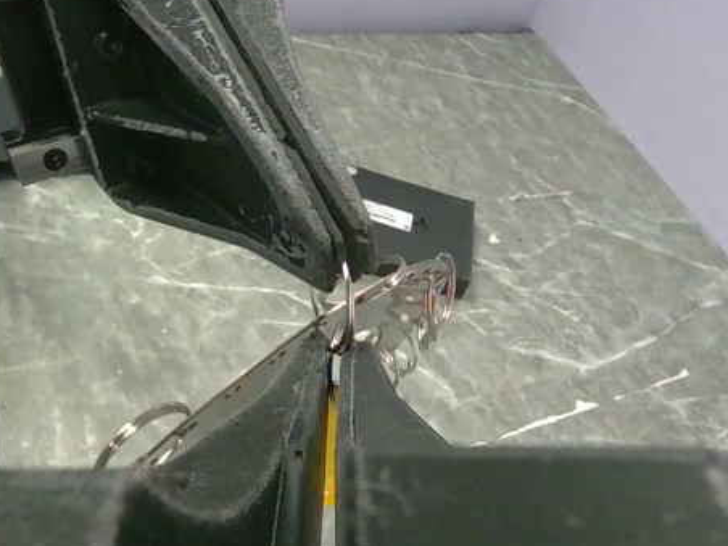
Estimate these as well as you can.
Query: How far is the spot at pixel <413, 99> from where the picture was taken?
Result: 76.6 centimeters.
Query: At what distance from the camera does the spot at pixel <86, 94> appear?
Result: 16.6 centimeters.
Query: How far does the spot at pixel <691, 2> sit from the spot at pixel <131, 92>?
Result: 74.3 centimeters.
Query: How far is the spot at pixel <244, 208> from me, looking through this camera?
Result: 15.5 centimeters.
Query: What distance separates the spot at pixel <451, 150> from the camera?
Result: 72.7 centimeters.
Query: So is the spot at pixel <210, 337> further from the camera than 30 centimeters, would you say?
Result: Yes.
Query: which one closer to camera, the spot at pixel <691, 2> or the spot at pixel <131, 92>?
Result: The spot at pixel <131, 92>.
